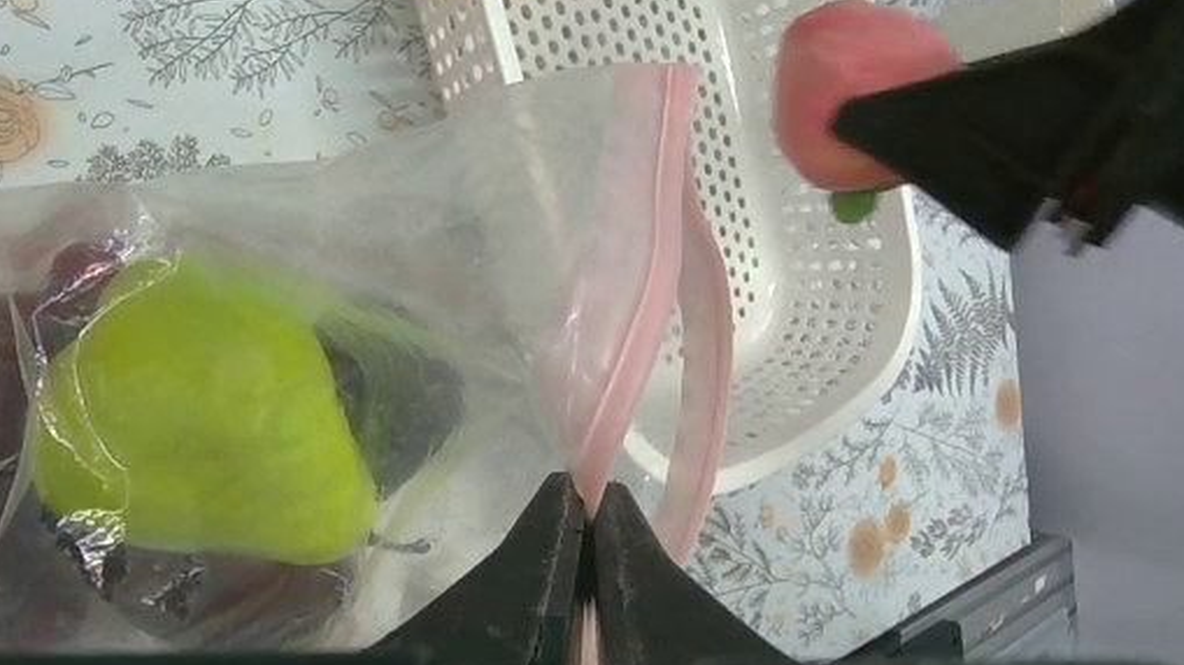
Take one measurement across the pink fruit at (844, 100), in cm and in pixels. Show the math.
Real size ~ 6.6 cm
Opposite edges: (803, 176), (893, 10)
Size in pixels = sqrt((893 - 803)**2 + (176 - 10)**2) = 189 px
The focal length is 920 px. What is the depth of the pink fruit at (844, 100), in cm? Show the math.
Distance = focal length * real size / size in pixels = 920 * 6.6 / 189 = 32.1 cm
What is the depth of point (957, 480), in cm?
69.0
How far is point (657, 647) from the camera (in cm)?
7.9
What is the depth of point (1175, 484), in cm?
72.5
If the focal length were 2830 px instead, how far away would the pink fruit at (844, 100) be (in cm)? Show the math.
Distance = focal length * real size / size in pixels = 2830 * 6.6 / 189 = 98.8 cm
